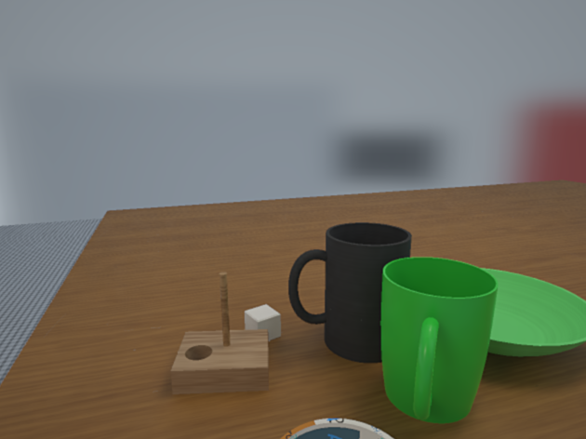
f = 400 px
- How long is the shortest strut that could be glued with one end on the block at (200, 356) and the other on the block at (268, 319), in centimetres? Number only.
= 0.7
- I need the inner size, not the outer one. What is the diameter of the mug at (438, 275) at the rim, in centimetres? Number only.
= 7.8
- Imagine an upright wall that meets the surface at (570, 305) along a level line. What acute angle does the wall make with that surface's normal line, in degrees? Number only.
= 53
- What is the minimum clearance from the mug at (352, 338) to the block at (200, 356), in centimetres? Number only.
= 3.0
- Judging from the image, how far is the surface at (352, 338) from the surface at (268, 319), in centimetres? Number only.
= 8.6
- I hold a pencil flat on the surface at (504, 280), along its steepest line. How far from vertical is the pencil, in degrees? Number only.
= 37
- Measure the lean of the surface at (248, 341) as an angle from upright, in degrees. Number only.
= 90
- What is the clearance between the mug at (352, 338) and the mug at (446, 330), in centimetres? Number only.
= 1.0
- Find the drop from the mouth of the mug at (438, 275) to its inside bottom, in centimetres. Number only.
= 10.1
